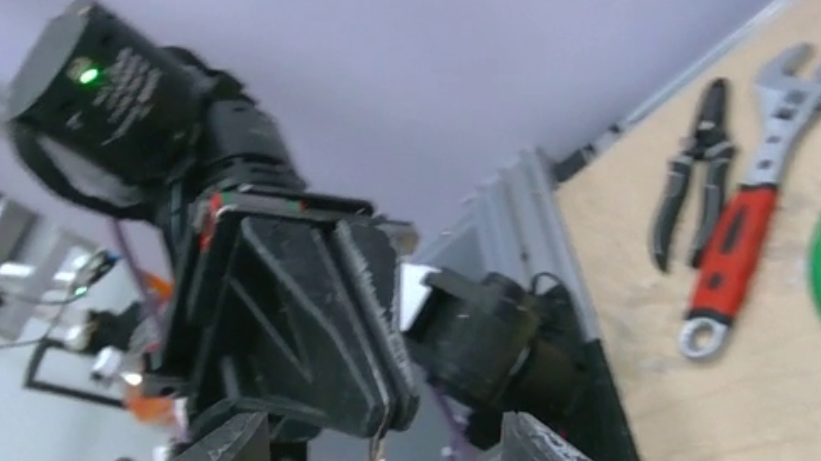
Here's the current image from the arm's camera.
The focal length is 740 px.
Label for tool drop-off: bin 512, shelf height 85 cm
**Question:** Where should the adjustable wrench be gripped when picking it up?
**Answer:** Around the middle of its handle

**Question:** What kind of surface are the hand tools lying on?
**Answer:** A light wood-look tabletop

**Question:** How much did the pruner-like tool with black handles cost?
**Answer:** The photo doesn't show its price, so I can't tell.

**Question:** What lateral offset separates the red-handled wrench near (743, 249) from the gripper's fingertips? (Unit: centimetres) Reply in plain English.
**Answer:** My estimate is 24.0cm right.

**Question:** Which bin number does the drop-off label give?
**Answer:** The label gives bin 512.

